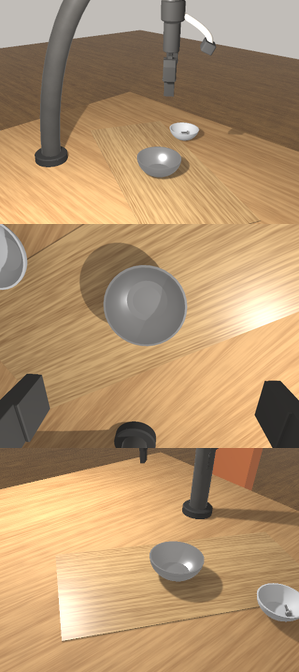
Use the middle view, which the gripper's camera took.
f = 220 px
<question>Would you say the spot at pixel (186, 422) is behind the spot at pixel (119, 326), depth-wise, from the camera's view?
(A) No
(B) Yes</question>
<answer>B</answer>
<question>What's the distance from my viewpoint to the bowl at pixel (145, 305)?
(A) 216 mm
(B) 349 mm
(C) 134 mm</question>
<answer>B</answer>
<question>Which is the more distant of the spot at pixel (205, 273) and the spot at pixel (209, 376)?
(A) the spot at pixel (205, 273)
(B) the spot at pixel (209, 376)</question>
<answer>B</answer>
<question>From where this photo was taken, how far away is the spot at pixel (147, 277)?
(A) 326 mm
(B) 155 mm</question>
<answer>A</answer>
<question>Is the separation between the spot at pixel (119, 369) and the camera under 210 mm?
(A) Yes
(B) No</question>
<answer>B</answer>
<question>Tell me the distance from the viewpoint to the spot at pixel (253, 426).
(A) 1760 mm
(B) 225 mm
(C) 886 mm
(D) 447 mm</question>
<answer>D</answer>
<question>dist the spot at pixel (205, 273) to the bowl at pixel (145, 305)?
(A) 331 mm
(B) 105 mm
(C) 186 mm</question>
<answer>B</answer>
